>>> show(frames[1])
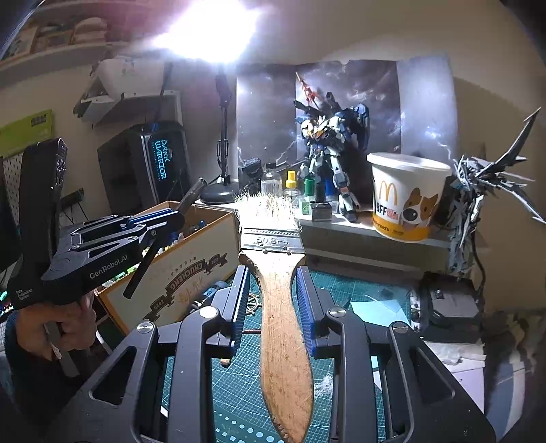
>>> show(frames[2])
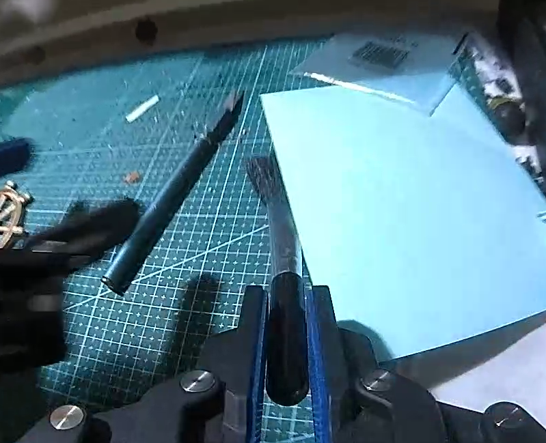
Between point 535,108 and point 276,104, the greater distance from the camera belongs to point 276,104.
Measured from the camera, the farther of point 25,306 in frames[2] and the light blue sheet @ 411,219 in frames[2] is the light blue sheet @ 411,219 in frames[2].
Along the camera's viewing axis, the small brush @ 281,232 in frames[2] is 7.0 in out.
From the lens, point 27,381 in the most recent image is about 6.6 in away.
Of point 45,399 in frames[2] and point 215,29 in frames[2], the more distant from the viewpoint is point 215,29 in frames[2].
